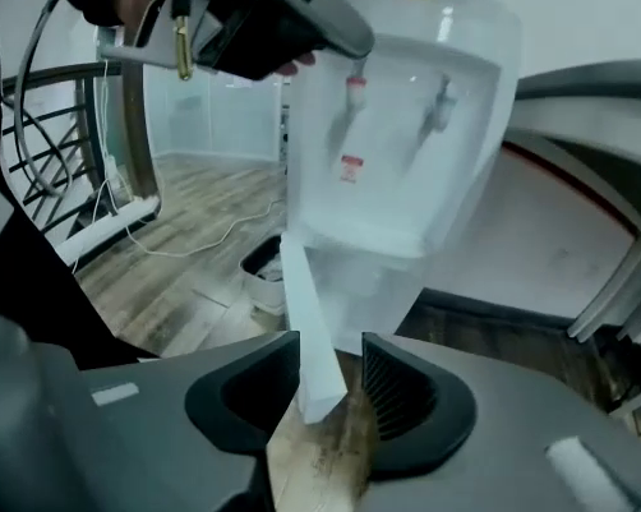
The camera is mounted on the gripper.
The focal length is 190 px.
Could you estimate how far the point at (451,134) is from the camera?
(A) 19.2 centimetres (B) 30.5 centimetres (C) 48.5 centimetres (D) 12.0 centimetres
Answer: (A)
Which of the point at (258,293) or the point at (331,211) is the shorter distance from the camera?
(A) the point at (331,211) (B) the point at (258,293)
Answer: (A)
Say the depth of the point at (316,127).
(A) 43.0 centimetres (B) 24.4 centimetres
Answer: (B)
